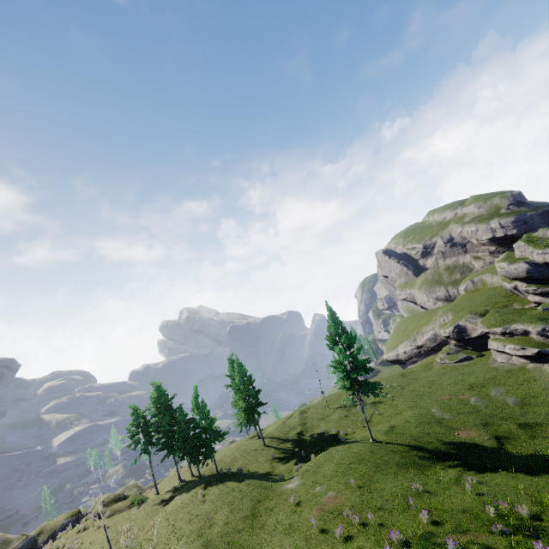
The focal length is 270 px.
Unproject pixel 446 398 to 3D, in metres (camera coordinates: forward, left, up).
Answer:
(34.88, -21.85, -15.75)

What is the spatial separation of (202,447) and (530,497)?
3143cm

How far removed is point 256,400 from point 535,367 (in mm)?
36714

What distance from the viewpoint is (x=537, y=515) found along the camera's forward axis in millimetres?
15523

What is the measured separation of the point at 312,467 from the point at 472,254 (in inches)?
2417

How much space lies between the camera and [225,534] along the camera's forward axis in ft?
68.7

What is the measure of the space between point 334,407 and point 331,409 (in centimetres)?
95

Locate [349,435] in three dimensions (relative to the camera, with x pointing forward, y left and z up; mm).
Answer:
(34812, -9519, -20398)

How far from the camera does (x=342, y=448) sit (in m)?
29.4

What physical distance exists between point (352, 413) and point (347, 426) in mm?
3804

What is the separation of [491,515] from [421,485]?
16.1 ft

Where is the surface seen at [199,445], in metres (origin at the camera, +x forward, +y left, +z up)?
(34.66, 9.48, -21.61)

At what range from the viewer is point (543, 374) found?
1277 inches

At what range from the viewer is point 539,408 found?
2845cm

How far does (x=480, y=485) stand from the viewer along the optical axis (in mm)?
19625

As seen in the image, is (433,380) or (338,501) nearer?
(338,501)

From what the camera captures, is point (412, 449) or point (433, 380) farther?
point (433, 380)

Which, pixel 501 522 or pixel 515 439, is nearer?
pixel 501 522

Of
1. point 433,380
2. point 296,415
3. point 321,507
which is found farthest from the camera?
point 296,415

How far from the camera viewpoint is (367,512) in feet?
62.2

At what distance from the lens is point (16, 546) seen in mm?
36375

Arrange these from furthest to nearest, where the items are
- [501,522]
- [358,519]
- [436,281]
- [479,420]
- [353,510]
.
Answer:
[436,281] → [479,420] → [353,510] → [358,519] → [501,522]

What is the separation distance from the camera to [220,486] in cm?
2820
